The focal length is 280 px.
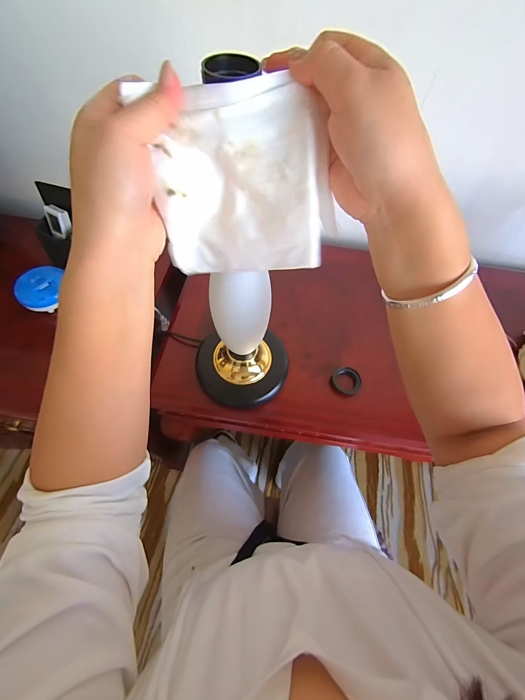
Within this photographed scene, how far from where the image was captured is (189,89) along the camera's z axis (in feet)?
0.580

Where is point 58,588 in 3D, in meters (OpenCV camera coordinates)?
(-0.133, 0.156, 0.183)

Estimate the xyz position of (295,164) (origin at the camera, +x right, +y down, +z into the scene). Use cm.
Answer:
(2.2, -12.3, 18.5)

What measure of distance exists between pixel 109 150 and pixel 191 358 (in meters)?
0.424

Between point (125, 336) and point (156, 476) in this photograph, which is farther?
point (156, 476)

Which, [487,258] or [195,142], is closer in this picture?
[195,142]

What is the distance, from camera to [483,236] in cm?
69.9

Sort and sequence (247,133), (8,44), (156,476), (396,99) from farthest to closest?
(156,476) → (8,44) → (247,133) → (396,99)

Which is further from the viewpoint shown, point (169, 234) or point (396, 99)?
point (169, 234)

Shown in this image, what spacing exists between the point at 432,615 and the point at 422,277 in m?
0.250

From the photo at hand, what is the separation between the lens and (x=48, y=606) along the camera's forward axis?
17.7 cm

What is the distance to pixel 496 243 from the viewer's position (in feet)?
2.275

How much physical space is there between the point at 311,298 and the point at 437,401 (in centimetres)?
41.0

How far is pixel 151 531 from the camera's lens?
1.032 meters

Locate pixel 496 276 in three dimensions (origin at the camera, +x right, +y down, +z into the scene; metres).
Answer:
(0.591, -0.185, 0.707)

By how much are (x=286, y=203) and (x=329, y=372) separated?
0.409 m

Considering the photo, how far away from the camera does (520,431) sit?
0.797 feet

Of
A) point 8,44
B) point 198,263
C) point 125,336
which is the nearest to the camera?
point 125,336

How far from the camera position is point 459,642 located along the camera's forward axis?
7.46 inches

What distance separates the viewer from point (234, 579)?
0.840ft

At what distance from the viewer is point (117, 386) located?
0.218 meters

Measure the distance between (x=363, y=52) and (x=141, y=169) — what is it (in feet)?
0.485

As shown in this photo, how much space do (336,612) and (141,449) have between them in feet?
0.682
